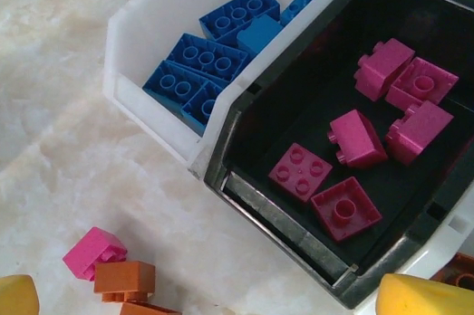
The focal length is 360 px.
Pulling the pink brick @ (380, 69) to centre it in the picture: is the trailing edge its left or right side? right
Setting something down next to the blue brick @ (230, 18) but not between the blue brick @ (230, 18) and the orange lego @ (121, 281), which side of the blue brick @ (230, 18) should it go, right or left? right
If the orange lego @ (121, 281) and the pink lego @ (352, 131) traded places, would the pink lego @ (352, 131) end up to the left or right of the orange lego @ (121, 281)? left
As seen from the camera, a string stretched from the pink lego @ (352, 131) to the gripper would run in which direction, left or right? left
To correct an aim that landed on the blue brick @ (230, 18) when the pink brick @ (380, 69) was the target, which way in the image should it move, left or right? right
